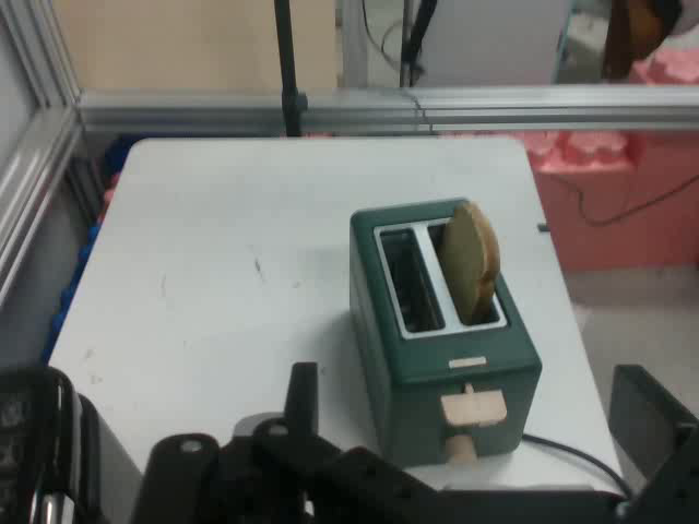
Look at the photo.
(1) What is the distance between the camera and the dark green toaster? (in cm) Answer in JSON.
Solution: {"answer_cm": 56.8}
(2) Figure out whether pixel (462, 439) or pixel (492, 22) is nearer the camera. Answer in JSON.
Solution: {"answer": "pixel (462, 439)"}
(3) distance from camera to the black stand pole at (285, 60)? (in cm) Answer in JSON.
Solution: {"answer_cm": 103.3}
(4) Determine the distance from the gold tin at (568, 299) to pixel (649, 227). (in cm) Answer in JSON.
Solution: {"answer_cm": null}
